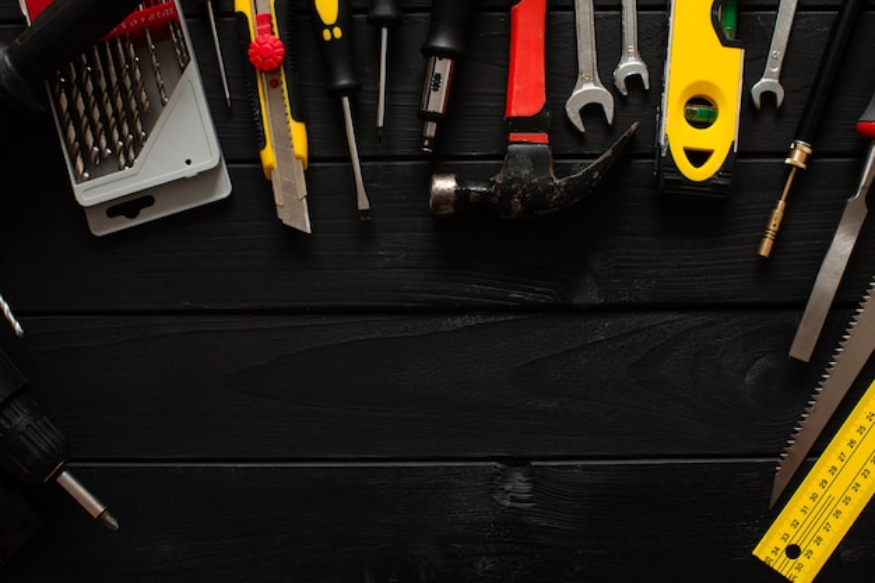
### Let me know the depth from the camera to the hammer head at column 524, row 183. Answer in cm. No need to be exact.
73cm.

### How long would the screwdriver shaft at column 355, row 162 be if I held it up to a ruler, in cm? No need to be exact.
7cm.

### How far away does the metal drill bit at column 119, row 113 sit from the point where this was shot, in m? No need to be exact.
0.75m.

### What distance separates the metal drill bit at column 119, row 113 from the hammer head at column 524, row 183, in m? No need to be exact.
0.24m.

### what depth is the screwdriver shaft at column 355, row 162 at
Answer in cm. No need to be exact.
75cm.

